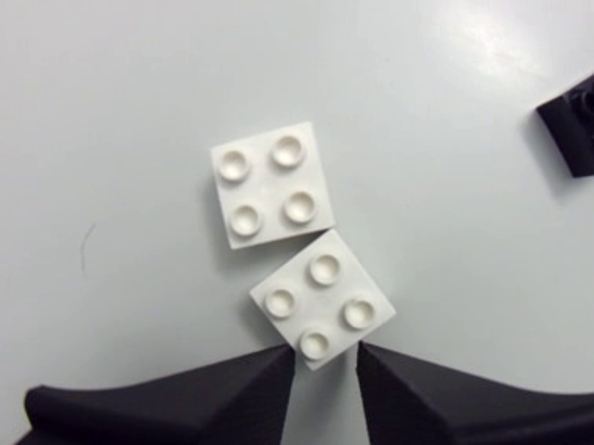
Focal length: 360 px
How wide must the gripper open to fit around the small white brick seen at [324, 304]? 3.1 cm
Depth to the small white brick seen at [324, 304], please. 10.5 cm
